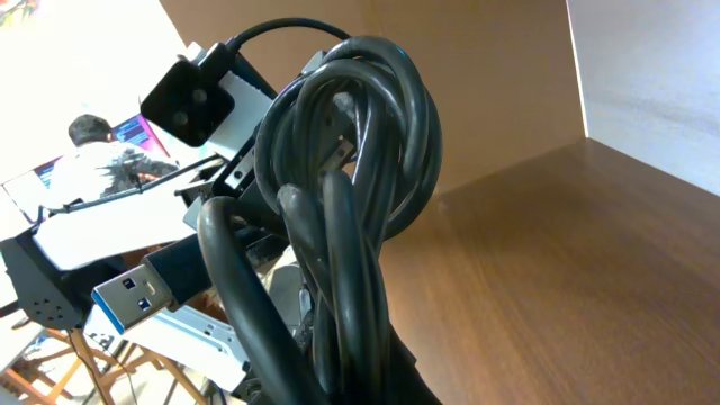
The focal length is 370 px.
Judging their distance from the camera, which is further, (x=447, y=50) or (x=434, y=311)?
(x=447, y=50)

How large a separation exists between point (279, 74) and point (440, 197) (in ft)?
1.72

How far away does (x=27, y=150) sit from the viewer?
2.90 meters

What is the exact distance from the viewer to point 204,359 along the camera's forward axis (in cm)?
46.0

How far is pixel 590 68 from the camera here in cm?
84.4

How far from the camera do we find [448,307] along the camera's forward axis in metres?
0.66

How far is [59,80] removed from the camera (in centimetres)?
271.7

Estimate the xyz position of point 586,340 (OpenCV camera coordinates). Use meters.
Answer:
(0.320, 0.194, 0.504)

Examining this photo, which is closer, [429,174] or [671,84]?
[429,174]

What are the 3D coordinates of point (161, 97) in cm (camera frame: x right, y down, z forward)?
(-11.5, -6.1, 21.2)

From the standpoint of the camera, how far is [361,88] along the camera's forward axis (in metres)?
0.11

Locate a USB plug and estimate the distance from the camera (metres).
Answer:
(135, 296), 0.258 metres

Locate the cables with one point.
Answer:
(349, 169)

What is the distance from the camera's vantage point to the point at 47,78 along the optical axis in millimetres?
2713

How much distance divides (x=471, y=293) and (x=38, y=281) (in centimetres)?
62.1

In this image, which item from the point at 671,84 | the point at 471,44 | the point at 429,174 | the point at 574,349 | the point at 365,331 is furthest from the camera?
the point at 471,44

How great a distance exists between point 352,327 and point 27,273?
0.47 m

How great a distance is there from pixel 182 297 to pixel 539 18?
930mm

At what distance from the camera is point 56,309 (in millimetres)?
401
